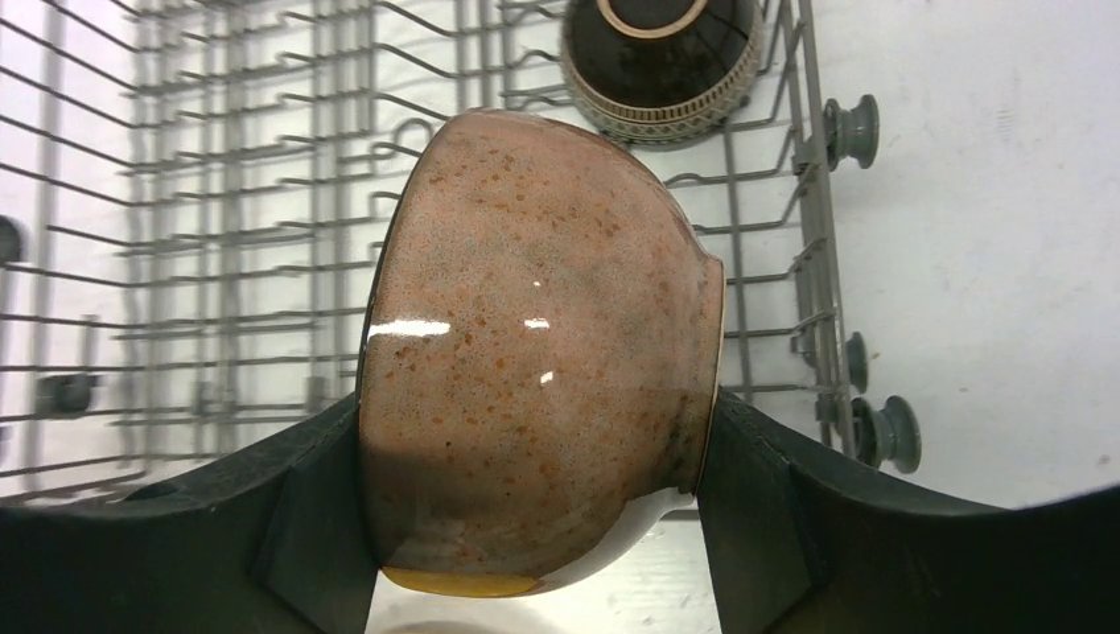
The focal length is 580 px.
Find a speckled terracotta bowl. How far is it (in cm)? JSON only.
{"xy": [538, 362], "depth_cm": 9.8}
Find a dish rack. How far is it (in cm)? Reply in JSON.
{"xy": [219, 126], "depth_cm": 40.0}
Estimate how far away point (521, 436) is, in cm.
9.8
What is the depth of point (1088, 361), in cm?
26.9
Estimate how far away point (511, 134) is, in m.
0.115
